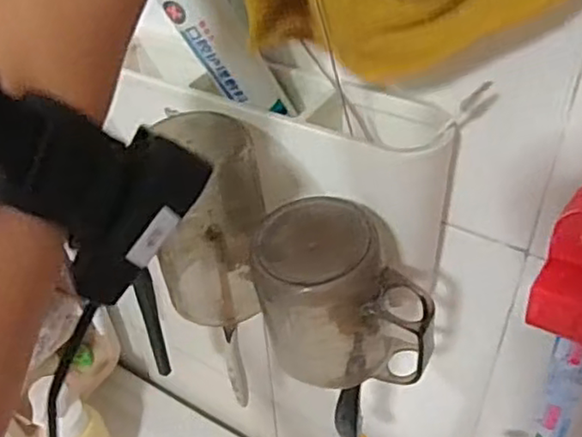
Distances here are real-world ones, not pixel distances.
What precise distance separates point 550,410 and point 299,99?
23.1 cm

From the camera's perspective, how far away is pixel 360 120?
1.259ft

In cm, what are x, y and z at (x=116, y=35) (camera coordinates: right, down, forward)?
(-5.7, -5.8, 21.9)

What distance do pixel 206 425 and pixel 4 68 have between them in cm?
61.7

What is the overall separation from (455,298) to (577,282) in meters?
0.12

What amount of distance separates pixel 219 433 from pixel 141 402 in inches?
4.58

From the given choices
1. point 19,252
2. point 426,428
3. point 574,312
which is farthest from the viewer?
point 426,428

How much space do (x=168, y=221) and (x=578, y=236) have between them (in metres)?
0.20

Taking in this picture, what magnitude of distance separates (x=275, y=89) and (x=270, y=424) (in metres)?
0.43

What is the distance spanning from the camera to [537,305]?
331 mm

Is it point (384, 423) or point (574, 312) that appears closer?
point (574, 312)

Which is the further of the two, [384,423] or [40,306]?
[384,423]

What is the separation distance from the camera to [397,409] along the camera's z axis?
0.53 metres

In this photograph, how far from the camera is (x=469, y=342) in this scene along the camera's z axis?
44.1 centimetres

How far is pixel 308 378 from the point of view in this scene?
0.39 meters

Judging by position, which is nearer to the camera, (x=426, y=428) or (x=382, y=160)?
(x=382, y=160)

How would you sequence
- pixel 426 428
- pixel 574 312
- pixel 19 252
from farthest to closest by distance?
1. pixel 426 428
2. pixel 574 312
3. pixel 19 252

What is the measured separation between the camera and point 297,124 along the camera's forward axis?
35.2 centimetres

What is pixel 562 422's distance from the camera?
0.36 m

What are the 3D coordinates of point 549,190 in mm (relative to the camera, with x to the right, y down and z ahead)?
(135, -13, 351)

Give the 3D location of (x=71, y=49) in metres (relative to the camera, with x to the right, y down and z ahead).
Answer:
(-0.067, -0.050, 0.203)

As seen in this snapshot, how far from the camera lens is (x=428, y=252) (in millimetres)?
387

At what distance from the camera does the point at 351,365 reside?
39.0 centimetres
